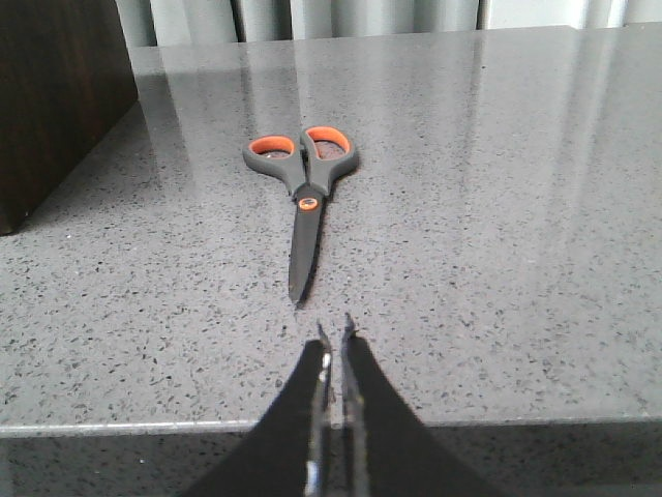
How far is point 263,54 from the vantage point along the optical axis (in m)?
0.633

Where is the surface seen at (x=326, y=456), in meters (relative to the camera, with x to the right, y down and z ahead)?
(-0.001, 0.037, 0.086)

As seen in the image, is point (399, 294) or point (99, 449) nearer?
point (99, 449)

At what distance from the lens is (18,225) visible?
29.0 cm

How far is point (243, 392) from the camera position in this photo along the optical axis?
0.185 m

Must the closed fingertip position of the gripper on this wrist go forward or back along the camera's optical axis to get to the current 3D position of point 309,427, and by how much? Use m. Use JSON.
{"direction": "back", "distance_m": 0.039}

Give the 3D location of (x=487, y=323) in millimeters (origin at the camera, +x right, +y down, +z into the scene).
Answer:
(63, 35, 209)

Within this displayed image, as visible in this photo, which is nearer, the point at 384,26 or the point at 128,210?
the point at 128,210

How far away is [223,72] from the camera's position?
56.9 cm

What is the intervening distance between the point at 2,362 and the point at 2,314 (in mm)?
34

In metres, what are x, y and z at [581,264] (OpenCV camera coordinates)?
(0.117, 0.013, 0.241)

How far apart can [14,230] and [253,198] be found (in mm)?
134

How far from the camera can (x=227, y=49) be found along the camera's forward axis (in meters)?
0.669

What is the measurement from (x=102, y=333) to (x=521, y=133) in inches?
12.39

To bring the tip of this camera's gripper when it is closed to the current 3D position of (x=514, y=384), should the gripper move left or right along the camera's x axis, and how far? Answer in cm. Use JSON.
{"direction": "right", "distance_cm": 6.4}

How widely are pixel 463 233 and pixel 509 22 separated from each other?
537 mm

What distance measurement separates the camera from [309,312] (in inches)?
8.66

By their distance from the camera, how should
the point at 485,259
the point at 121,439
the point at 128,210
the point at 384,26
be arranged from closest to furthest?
the point at 121,439 < the point at 485,259 < the point at 128,210 < the point at 384,26

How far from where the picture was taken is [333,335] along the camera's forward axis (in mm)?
207

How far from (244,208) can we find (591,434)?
8.22 inches

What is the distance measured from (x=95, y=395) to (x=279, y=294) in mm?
83

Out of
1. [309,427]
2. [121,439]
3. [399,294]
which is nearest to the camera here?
[309,427]

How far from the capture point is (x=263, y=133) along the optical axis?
408 millimetres

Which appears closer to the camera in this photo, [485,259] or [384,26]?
[485,259]

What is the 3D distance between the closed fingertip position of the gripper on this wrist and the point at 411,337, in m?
0.093

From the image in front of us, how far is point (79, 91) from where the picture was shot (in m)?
0.369

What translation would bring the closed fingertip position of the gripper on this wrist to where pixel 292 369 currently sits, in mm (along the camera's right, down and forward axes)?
(-17, 18, 76)
